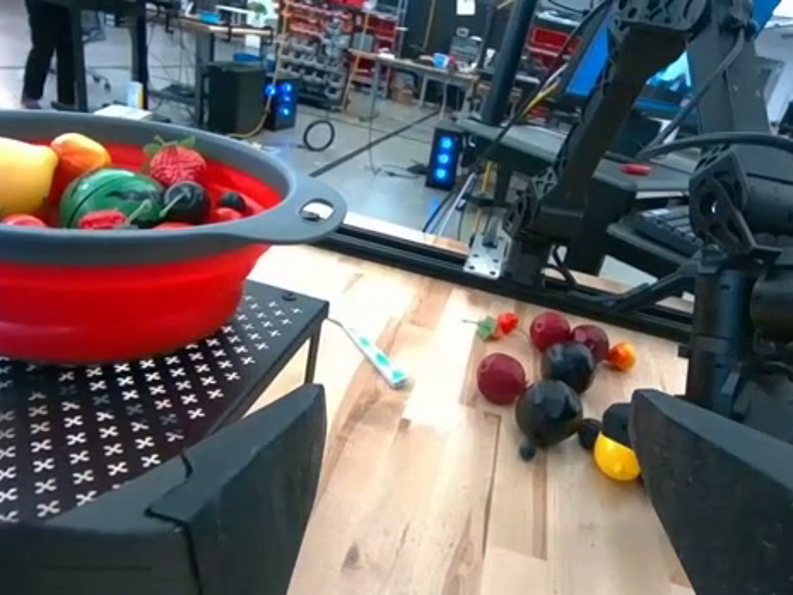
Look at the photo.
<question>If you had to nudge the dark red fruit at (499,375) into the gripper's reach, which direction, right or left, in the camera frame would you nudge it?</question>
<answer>Left</answer>
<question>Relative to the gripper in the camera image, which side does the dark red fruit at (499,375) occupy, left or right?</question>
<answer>Right</answer>
